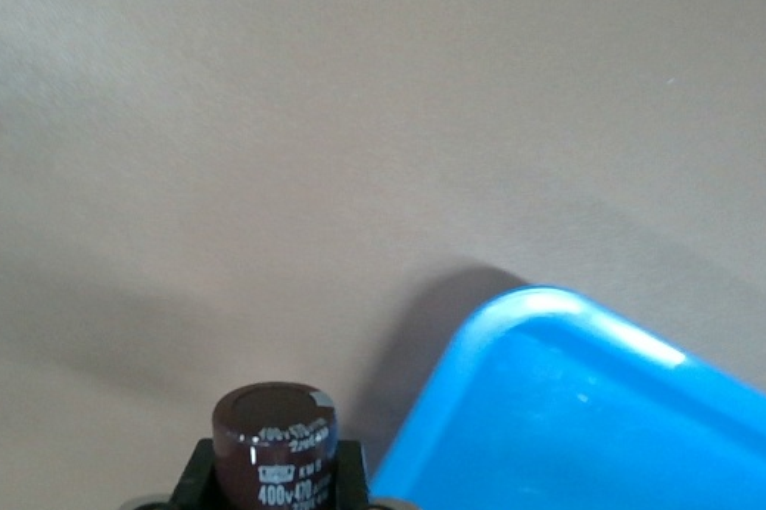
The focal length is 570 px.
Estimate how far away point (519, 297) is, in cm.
21.0
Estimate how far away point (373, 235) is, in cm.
23.7
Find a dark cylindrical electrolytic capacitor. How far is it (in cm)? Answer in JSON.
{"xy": [274, 426], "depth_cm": 12.6}
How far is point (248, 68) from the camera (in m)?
0.224
